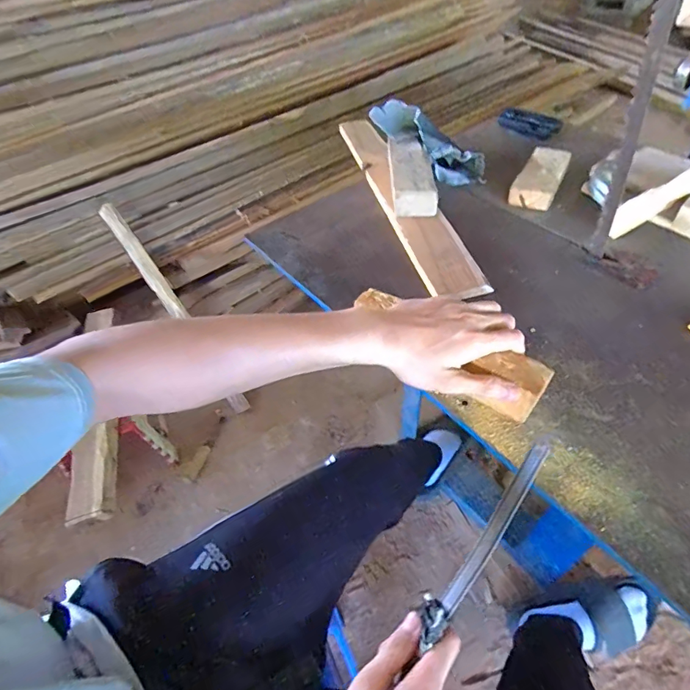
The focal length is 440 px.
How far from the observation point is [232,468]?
1217mm

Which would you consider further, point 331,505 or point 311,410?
point 311,410

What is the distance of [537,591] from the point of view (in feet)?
3.083

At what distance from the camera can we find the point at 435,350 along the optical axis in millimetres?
396

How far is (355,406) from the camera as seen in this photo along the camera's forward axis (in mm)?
1306

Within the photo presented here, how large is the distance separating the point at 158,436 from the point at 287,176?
0.953 meters

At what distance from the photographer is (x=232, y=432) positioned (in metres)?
1.325

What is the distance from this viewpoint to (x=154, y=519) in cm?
113.1

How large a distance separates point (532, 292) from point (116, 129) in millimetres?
1389

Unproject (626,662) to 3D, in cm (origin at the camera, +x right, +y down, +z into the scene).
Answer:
(56.3, 63.6, 89.0)

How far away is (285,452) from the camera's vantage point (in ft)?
4.047

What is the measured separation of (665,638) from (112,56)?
2.014m

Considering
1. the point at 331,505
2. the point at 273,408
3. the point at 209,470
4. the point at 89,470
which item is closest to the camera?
the point at 331,505

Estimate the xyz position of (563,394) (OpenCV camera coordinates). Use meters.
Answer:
(0.218, 0.049, 0.443)

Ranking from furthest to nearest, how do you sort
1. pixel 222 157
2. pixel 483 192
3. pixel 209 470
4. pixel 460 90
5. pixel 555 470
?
1. pixel 460 90
2. pixel 222 157
3. pixel 209 470
4. pixel 483 192
5. pixel 555 470

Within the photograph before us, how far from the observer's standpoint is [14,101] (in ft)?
4.031

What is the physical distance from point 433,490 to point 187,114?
137.4 centimetres

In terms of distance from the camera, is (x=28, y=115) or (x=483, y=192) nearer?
(x=483, y=192)

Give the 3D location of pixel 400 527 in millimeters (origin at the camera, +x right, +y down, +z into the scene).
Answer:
(136, 445, 1082)

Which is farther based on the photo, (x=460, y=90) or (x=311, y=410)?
(x=460, y=90)

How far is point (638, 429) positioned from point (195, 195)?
1.435 metres

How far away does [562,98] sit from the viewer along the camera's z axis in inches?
81.25

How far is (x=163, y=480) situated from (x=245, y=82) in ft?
4.239
